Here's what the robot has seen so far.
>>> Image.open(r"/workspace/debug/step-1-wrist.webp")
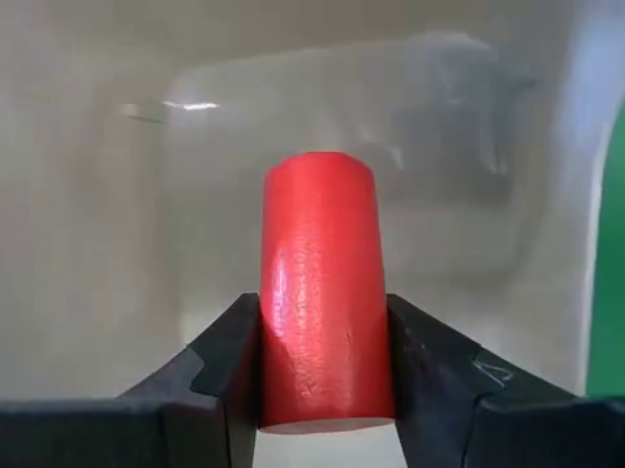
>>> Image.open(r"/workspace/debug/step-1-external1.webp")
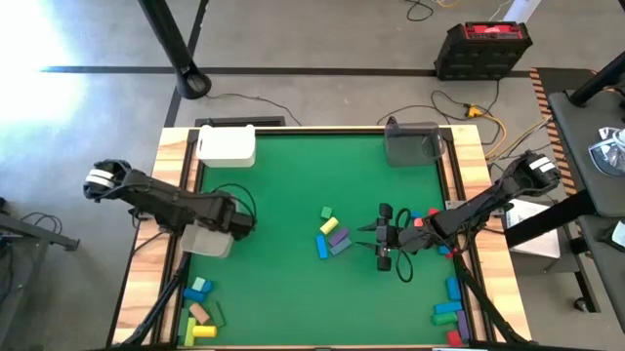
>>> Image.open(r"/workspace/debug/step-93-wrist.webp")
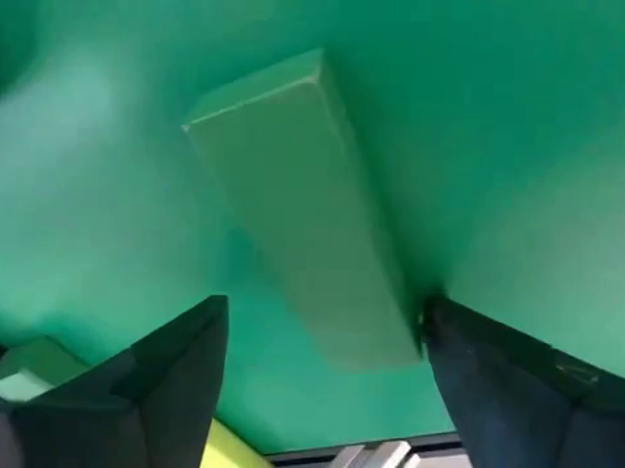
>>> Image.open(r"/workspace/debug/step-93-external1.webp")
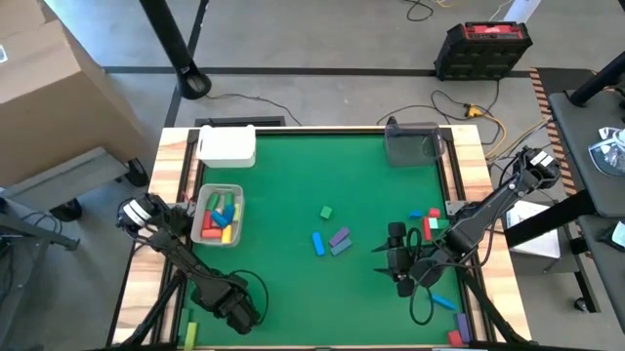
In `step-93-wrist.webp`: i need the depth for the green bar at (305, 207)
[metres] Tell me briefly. 0.078m from the camera.
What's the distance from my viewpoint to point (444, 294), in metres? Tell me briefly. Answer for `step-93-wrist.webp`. About 0.105m from the camera.
